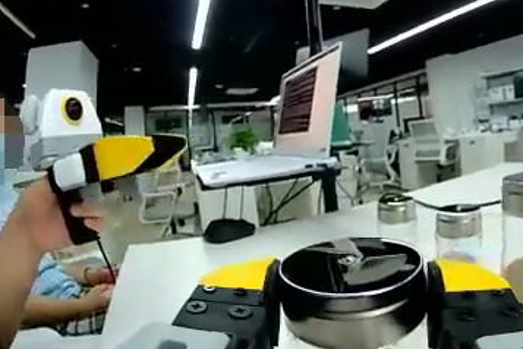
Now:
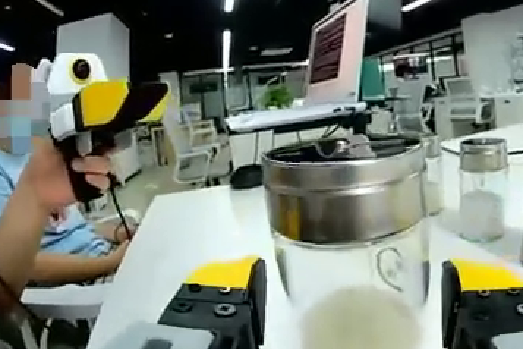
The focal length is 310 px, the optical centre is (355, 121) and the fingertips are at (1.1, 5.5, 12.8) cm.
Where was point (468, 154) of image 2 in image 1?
[444, 223]
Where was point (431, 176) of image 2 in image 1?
[407, 238]
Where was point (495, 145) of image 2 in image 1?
[470, 213]
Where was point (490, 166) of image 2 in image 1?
[465, 232]
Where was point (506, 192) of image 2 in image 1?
[480, 254]
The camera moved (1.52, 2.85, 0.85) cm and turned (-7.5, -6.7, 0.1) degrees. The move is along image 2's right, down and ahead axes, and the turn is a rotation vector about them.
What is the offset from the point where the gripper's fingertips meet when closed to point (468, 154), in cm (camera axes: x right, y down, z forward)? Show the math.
In image 1: (444, 223)
Lens distortion: too large to triangulate
Depth: about 25.3 cm
Right of the camera: about 9.7 cm
Down from the camera: about 2.8 cm
Offset = (right, down, depth) - fingertips = (9.7, 2.8, 25.3) - (1.1, 5.5, 12.8) = (8.6, -2.7, 12.5) cm
Between the fingers? no
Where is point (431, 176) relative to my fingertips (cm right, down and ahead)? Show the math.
In image 1: (407, 238)
Lens distortion: too large to triangulate
Depth: about 32.7 cm
Right of the camera: about 8.3 cm
Down from the camera: about 6.0 cm
Offset = (right, down, depth) - fingertips = (8.3, 6.0, 32.7) - (1.1, 5.5, 12.8) = (7.2, 0.5, 19.9) cm
Between the fingers? no
